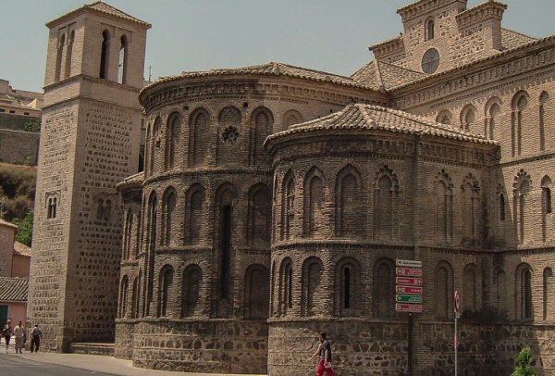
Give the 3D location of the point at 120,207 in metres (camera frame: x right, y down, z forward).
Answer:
(-7.32, 0.93, 38.09)

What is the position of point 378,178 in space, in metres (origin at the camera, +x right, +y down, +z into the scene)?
(3.03, -0.29, 24.41)

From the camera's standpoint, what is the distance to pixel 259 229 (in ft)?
89.4

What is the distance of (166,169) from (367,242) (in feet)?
27.9

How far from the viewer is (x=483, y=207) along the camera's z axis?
26.3 meters

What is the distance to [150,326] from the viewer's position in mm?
27953

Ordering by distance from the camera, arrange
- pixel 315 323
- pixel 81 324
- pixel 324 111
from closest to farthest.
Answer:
pixel 315 323 → pixel 324 111 → pixel 81 324

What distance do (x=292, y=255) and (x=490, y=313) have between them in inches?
260

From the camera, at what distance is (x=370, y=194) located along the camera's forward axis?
951 inches

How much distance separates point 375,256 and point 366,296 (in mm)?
1220

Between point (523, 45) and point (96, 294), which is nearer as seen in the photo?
point (523, 45)

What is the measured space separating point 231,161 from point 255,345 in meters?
6.18

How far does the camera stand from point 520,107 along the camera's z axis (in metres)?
25.9

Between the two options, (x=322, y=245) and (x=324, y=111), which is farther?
(x=324, y=111)

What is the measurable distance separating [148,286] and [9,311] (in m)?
27.2

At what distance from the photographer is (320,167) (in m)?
24.5

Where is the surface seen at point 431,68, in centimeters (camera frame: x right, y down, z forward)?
(608, -473, 3222)

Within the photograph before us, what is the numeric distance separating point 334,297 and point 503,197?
6.70m

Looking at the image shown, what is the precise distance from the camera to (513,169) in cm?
2577

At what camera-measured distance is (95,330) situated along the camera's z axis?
36.9 metres

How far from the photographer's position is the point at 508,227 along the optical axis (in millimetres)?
25750

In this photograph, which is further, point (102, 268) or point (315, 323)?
point (102, 268)

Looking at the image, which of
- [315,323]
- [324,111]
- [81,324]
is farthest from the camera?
[81,324]
